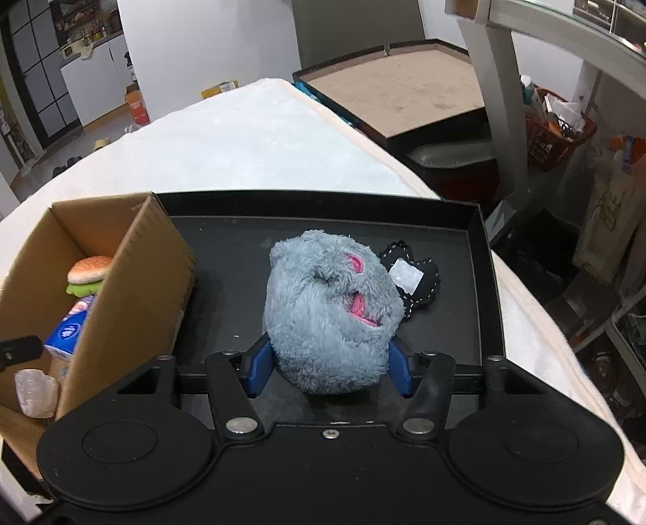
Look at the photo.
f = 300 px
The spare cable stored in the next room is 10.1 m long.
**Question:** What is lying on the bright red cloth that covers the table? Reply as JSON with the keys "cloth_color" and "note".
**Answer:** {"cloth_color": "white", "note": "The cloth is not red; a black tray and a cardboard box are on it."}

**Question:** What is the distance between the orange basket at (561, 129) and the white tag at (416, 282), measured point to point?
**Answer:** 471 millimeters

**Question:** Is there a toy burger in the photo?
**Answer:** Yes, there is.

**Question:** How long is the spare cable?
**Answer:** 10.1 m

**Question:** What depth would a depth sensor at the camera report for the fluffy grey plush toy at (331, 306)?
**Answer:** 123 millimeters

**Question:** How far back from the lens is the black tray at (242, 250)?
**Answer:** 273 millimeters

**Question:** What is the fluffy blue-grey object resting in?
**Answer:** A black tray.

